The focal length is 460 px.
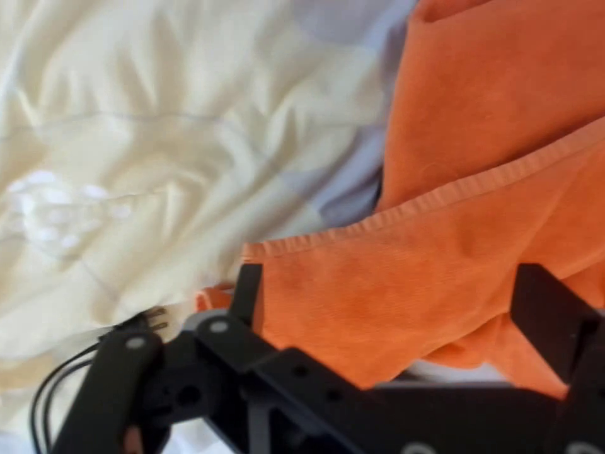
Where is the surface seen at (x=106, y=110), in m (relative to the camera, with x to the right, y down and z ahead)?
(-0.115, -0.069, 0.271)

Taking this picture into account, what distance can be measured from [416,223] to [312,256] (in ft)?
0.225

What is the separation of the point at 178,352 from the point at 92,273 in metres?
0.235

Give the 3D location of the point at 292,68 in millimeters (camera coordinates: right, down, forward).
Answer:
(-6, -101, 294)

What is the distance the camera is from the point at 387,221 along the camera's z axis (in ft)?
0.984

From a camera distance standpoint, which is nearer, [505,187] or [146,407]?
[146,407]

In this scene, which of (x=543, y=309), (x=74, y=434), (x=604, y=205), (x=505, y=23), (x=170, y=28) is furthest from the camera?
(x=604, y=205)

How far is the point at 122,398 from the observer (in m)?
0.089

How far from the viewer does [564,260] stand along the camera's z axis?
1.112ft

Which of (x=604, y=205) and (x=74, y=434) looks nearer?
(x=74, y=434)

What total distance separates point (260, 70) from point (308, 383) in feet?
0.786

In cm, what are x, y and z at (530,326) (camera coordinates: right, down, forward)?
(7.2, 3.2, 14.8)

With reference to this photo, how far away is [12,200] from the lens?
0.284 metres

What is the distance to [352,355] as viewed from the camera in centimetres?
29.3

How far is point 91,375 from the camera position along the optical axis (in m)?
0.096

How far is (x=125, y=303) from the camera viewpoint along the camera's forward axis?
0.331 metres

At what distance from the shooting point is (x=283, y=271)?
29.3cm

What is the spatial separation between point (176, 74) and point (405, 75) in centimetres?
14.2

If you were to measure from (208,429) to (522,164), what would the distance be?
0.335 m

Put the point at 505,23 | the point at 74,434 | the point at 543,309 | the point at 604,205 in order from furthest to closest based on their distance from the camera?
the point at 604,205
the point at 505,23
the point at 543,309
the point at 74,434

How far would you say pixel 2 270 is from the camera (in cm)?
30.1

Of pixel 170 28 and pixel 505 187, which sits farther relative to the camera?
pixel 505 187

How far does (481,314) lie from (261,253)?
0.163m
